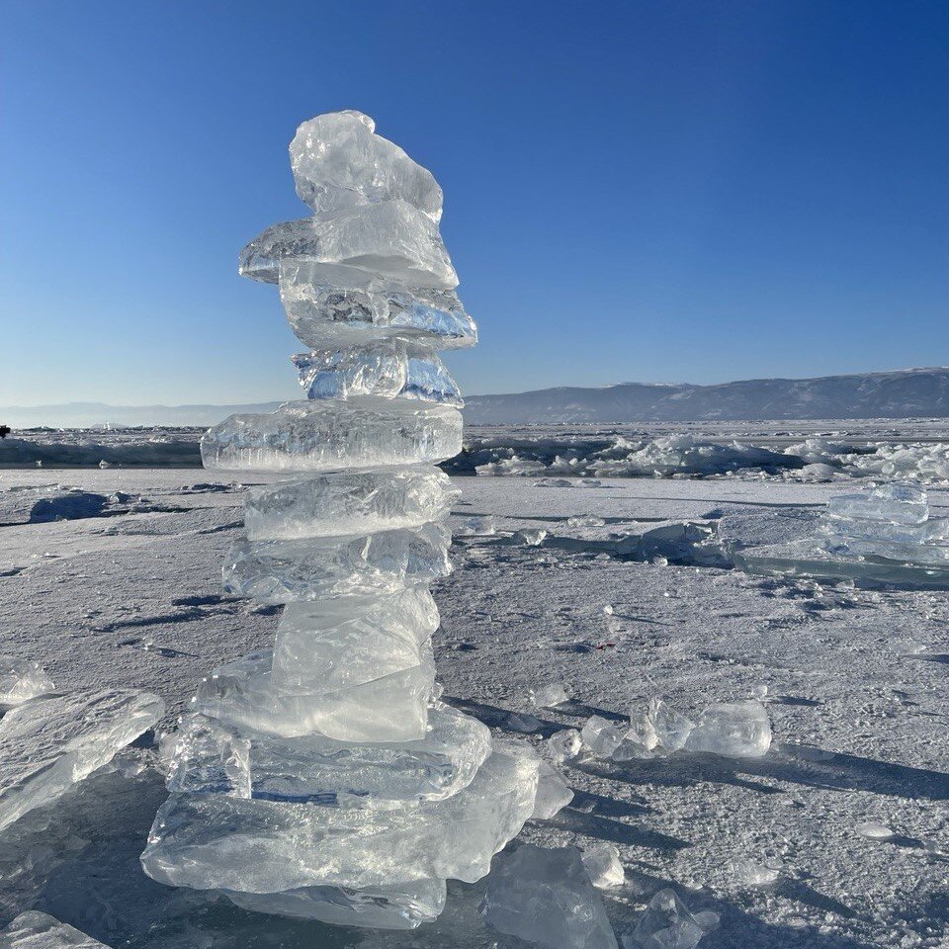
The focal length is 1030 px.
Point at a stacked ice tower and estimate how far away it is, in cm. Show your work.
Location: (350, 580)
Endpoints: (326, 918), (368, 118)
Span in pixels = √((368 - 326)² + (918 - 118)²) = 801 px
Physical span ≈ 102.9 cm
Depth = focal length × physical span / span in pixels = 1030 × 102.9 / 801 = 132.3 cm
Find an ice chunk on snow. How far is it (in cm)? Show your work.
Location: (343, 834)
Endpoints: (141, 858), (530, 814)
Span in pixels = √((530 - 141)² + (858 - 814)²) = 391 px
Physical span ≈ 45.6 cm
Depth = focal length × physical span / span in pixels = 1030 × 45.6 / 391 = 120.1 cm
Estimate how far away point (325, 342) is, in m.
1.419
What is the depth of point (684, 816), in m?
1.340
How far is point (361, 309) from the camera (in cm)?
135.3
